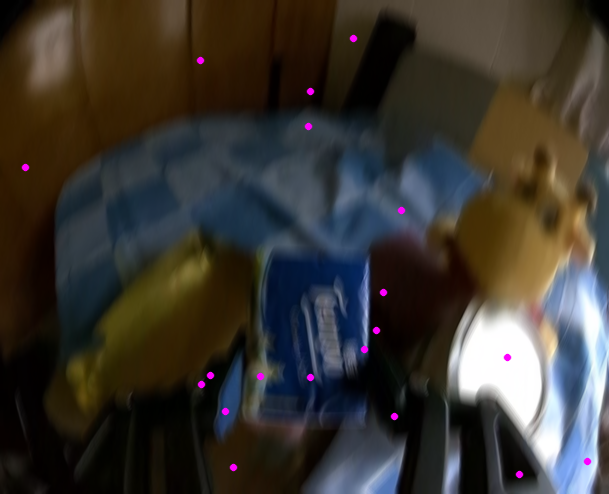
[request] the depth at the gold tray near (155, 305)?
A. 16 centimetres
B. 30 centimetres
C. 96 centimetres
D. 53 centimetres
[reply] B
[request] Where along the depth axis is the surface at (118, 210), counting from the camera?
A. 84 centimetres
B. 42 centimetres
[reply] B
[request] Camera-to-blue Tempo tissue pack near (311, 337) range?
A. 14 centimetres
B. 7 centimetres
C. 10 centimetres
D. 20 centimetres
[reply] C
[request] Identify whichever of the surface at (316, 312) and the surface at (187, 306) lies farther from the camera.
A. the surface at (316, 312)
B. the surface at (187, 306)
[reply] B
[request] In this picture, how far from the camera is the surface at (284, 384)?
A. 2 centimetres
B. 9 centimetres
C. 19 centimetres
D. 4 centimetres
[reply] B
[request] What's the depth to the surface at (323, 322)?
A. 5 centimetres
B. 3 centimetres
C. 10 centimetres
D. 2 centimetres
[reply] C
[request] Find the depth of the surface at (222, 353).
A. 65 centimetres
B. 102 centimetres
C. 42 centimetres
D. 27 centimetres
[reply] D
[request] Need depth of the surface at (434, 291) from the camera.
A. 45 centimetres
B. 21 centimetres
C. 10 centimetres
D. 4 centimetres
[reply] B
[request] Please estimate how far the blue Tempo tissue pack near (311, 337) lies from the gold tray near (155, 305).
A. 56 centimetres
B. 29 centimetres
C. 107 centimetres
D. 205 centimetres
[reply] B
